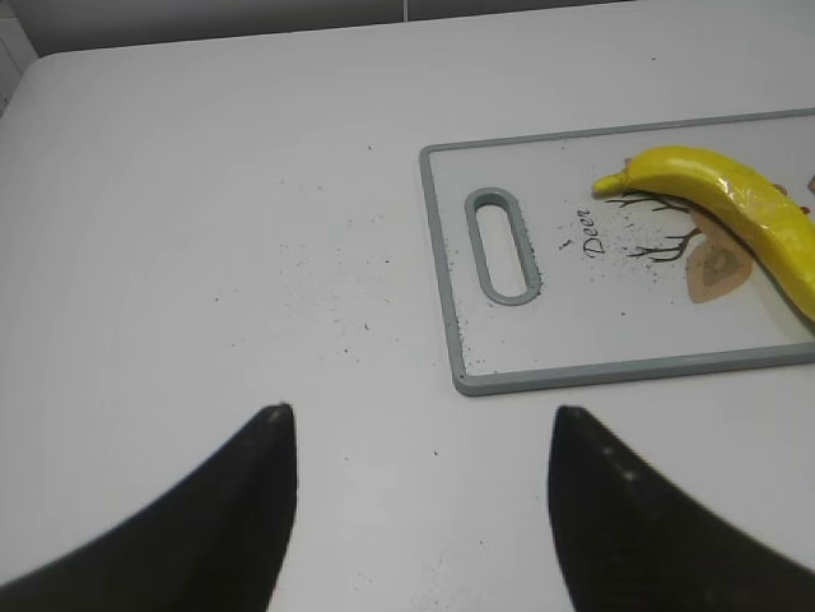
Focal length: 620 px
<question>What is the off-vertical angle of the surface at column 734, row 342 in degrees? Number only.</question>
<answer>88</answer>
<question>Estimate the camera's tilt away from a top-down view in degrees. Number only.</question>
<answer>37</answer>
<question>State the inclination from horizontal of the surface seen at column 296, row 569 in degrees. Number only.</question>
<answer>0</answer>
